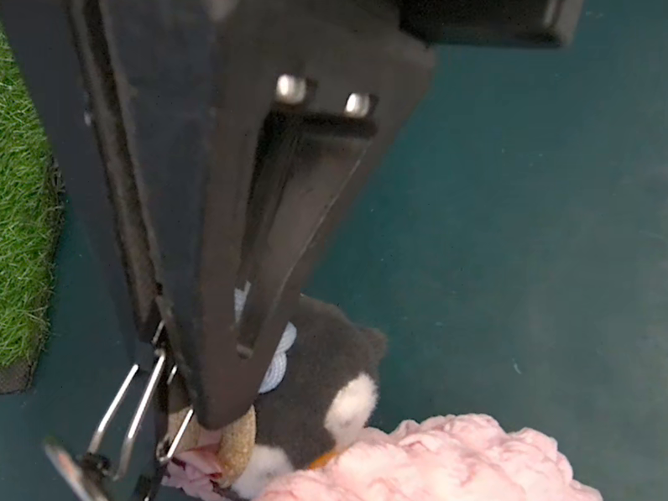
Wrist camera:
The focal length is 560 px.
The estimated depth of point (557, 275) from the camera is 9.9 inches.
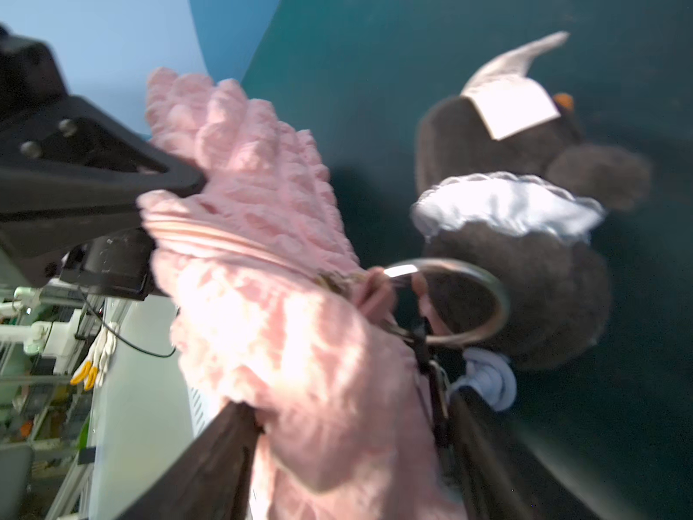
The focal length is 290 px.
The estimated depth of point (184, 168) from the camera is 5.2 inches.
